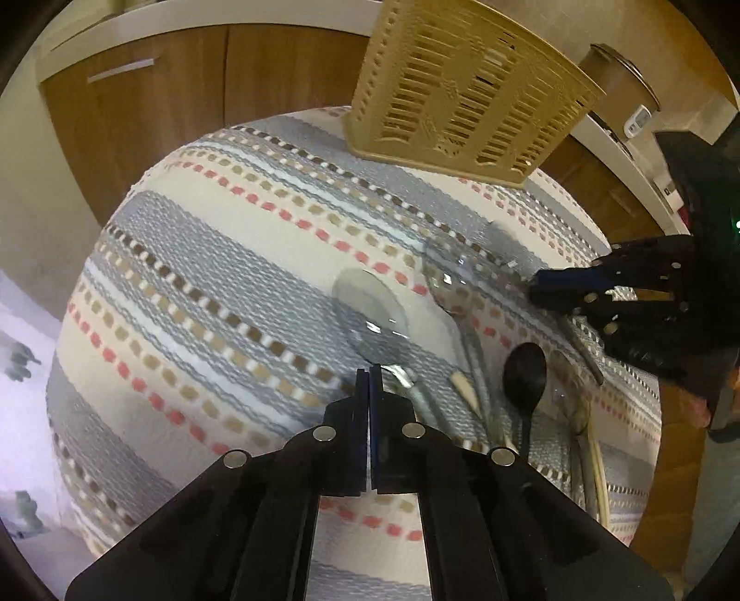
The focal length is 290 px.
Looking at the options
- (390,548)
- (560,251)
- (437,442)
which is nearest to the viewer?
(437,442)

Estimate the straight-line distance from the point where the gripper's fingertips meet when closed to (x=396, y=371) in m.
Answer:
0.02

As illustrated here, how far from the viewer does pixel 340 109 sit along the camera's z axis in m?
0.22

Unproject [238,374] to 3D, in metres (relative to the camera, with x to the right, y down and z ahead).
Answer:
(-0.061, 0.032, 0.121)

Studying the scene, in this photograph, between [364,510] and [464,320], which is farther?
[464,320]

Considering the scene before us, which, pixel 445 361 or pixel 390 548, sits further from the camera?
pixel 445 361

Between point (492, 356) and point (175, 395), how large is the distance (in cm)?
17.6

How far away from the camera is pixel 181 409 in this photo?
106 millimetres

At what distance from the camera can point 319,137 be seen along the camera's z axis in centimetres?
19.8

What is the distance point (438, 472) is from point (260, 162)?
0.673 ft

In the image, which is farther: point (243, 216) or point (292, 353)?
point (243, 216)

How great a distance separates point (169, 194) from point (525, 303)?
25.9 centimetres

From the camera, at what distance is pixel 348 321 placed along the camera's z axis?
0.15 meters

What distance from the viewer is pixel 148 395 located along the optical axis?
10.2 cm

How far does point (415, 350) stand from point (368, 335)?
2.6 cm

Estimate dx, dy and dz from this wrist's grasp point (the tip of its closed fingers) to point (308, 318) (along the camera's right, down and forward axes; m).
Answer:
(-0.031, -0.029, 0.010)

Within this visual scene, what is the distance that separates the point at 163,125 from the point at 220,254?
0.39 metres

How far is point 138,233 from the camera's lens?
0.13 meters

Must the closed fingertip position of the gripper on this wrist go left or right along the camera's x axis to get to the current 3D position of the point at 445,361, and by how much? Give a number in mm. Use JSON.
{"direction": "right", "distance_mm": 42}

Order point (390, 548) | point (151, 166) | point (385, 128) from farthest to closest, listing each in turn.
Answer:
point (151, 166) → point (385, 128) → point (390, 548)

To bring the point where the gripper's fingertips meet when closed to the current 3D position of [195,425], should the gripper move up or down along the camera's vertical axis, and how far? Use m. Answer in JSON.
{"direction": "down", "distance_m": 0.020}

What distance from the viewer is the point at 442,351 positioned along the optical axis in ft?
0.50

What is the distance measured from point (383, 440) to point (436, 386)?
72 mm

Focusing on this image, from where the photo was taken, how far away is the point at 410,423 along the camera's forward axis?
8.4cm

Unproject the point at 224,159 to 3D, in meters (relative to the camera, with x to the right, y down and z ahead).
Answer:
(-0.104, -0.105, 0.165)

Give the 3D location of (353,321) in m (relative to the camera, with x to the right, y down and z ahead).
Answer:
(-0.008, 0.008, 0.147)

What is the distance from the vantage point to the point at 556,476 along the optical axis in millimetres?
139
